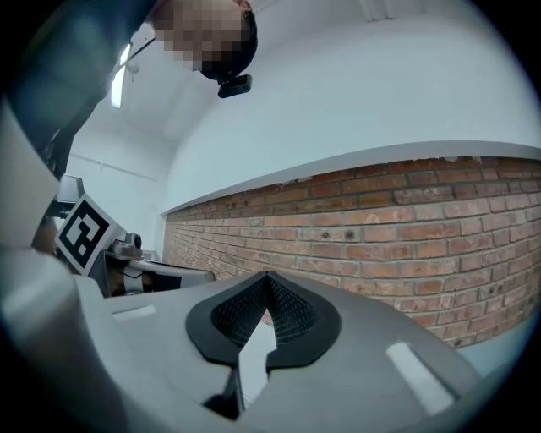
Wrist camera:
### As seen in the photo, which lies farther from the camera: point <302, 176> or point <371, 269>?
point <302, 176>

### What distance separates point <182, 264> from point <352, 182> in cm?
about 160.7 centimeters

### Could you check which is nearer to the camera, point <326, 114> or point <182, 264>?
point <326, 114>

### So how far is point <371, 269> from point <373, 202> in cm?
about 18.9 centimeters

